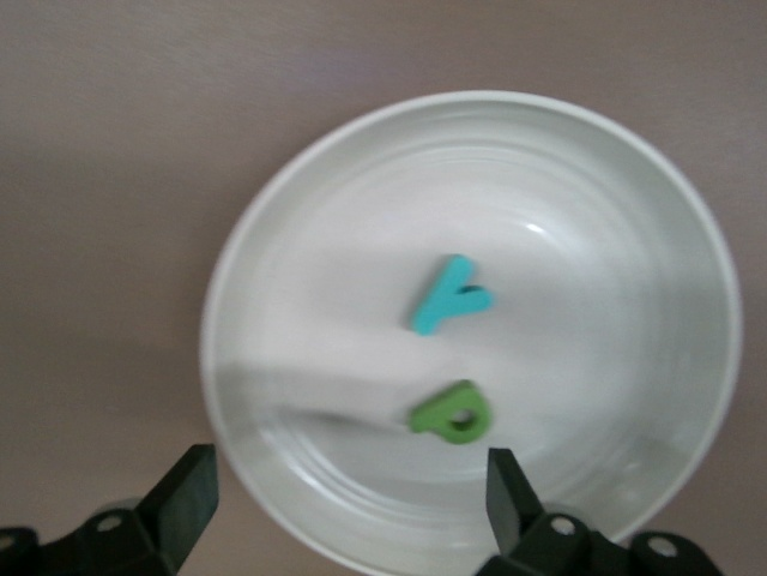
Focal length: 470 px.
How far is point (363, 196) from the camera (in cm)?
17.2
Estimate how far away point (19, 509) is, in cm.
21.8
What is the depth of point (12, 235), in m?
0.186
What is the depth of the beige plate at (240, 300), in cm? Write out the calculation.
True size: about 19.5 cm
Edge pixels: (204, 392), (733, 271)
Size in pixels = sqrt((733 - 204)^2 + (392 - 271)^2) = 543 px
Depth = focal length * true size / size in pixels = 470 * 19.5 / 543 = 16.9 cm
